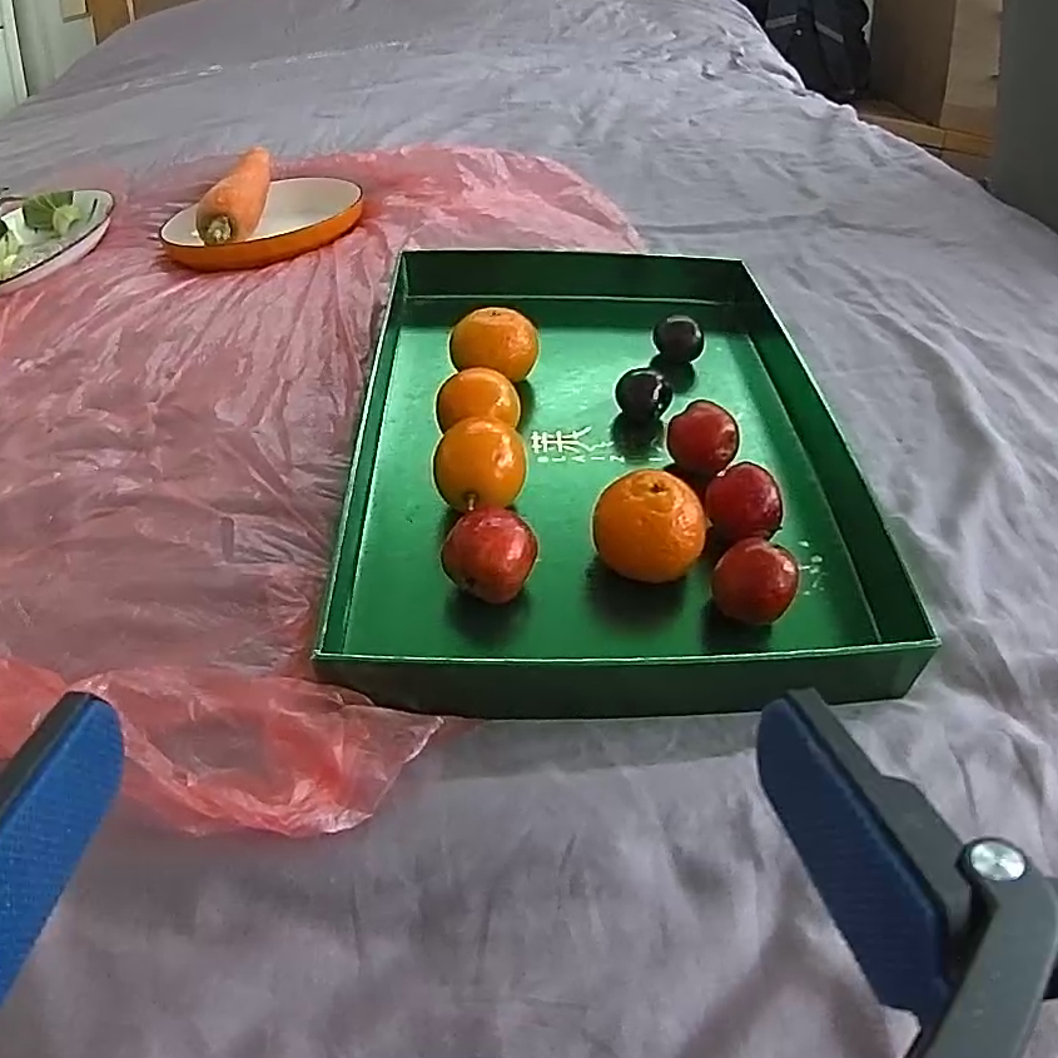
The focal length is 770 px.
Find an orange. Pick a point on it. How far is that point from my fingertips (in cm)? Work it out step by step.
Where the fingertips would meet: pixel (445, 686), depth ≈ 12.9 cm
Orange: pixel (646, 512), depth ≈ 27.9 cm
Ahead = object depth - fingertip depth = 27.9 - 12.9 = 15.0 cm
Right of the fingertips ≈ 7.6 cm
Down from the fingertips ≈ -2.2 cm
Straight-line distance = sqrt(ahead^2 + right^2 + down^2) = sqrt(15.0^2 + 7.6^2 + (-2.2)^2) = 17.0 cm
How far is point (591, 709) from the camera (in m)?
0.248
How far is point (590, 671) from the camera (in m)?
0.237
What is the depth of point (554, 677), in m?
0.239
